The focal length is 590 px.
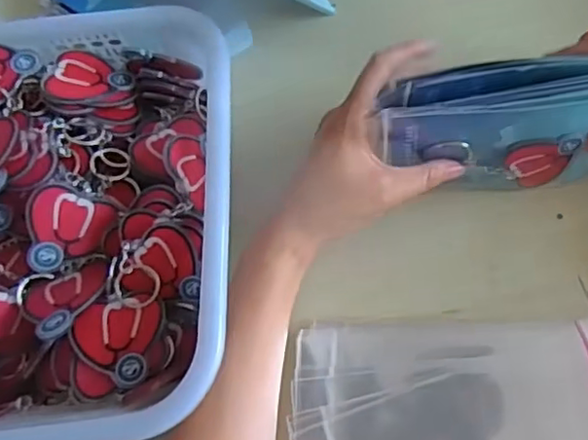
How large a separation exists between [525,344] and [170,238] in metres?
0.225

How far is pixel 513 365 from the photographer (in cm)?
36.0

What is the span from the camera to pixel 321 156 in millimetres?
348

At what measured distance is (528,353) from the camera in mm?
358

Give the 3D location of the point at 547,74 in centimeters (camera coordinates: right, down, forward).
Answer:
(14.7, -8.4, 32.0)

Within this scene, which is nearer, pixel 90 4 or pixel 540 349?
pixel 540 349

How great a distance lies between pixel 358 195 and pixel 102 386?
7.09 inches

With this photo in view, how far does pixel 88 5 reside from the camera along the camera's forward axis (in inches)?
19.03

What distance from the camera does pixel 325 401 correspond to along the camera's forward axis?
1.217 feet

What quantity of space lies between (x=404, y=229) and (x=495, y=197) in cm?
6.5

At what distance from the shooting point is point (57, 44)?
432 mm

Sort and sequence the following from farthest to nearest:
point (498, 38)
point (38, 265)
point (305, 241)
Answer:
point (498, 38) → point (38, 265) → point (305, 241)

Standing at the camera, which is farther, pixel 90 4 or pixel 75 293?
pixel 90 4

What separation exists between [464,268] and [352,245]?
7.6 centimetres

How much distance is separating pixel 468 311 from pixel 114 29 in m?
0.309

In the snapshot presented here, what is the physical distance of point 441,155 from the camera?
35.8cm

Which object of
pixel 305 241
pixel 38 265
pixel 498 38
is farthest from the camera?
pixel 498 38

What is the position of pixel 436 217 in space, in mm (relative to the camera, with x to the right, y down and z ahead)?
(96, -2, 389)

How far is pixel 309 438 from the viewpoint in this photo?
36.4 cm

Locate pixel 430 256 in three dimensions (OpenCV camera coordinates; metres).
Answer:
(0.092, 0.024, 0.388)

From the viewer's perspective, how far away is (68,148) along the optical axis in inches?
16.04

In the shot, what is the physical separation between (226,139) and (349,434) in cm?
19.2

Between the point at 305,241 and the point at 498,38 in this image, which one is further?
the point at 498,38
